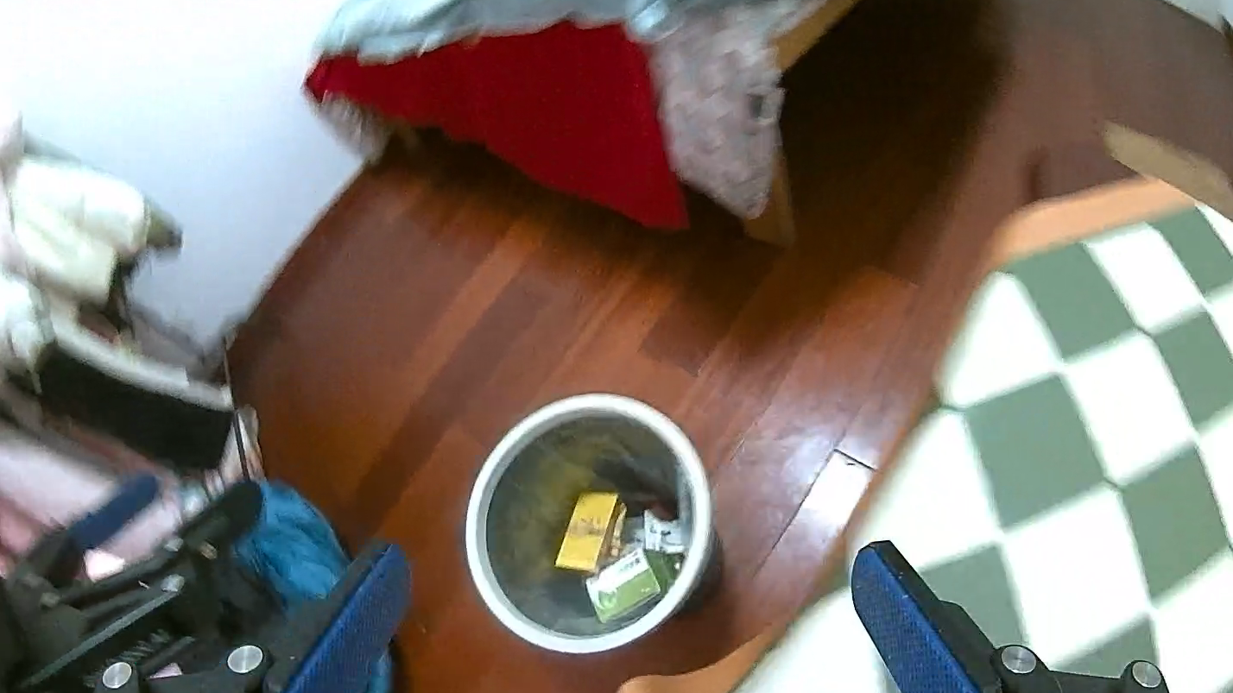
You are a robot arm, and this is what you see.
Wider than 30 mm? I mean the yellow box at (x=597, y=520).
Yes
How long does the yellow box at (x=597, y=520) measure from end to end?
100 mm
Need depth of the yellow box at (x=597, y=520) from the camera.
628 mm
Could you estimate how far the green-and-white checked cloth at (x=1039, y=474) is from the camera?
221 mm
